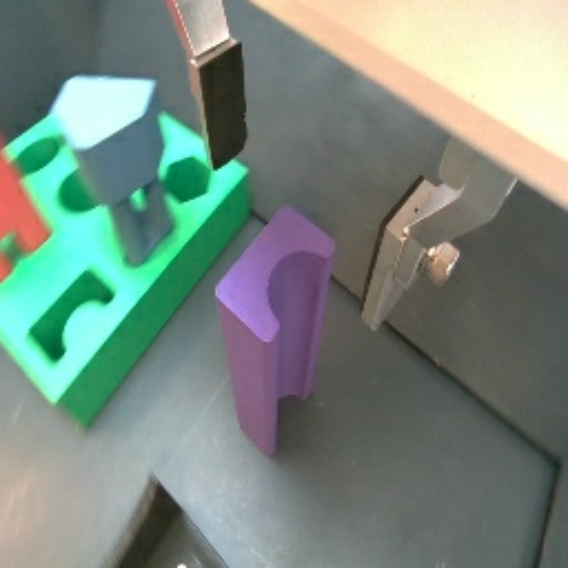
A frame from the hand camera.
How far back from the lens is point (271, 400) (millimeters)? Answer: 206 millimeters.
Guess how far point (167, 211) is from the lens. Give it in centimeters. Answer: 30.7 centimeters.
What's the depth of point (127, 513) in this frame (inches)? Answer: 10.3 inches.
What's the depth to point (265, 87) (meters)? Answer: 0.372 meters.
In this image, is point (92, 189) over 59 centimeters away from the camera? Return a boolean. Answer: False
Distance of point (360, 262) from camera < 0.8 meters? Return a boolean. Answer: True
